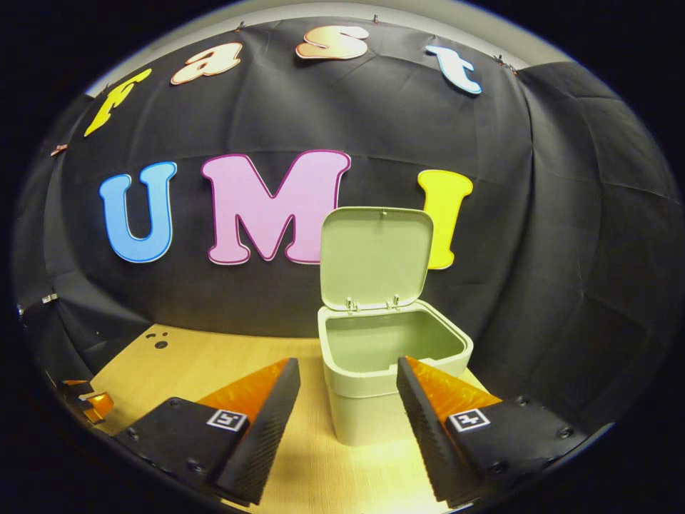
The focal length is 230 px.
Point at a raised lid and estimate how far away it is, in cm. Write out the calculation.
Location: (376, 258)
Edge pixels: (320, 258), (429, 258)
Size in the image = 429 − 320 = 109 px
Actual size ≈ 18.7 cm
Depth = focal length × actual size / size in the image = 230 × 18.7 / 109 = 39.5 cm
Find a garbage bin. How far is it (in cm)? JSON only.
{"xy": [383, 385], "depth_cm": 21.4}
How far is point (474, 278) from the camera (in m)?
0.629
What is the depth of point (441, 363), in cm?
22.6
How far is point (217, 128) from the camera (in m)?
0.383
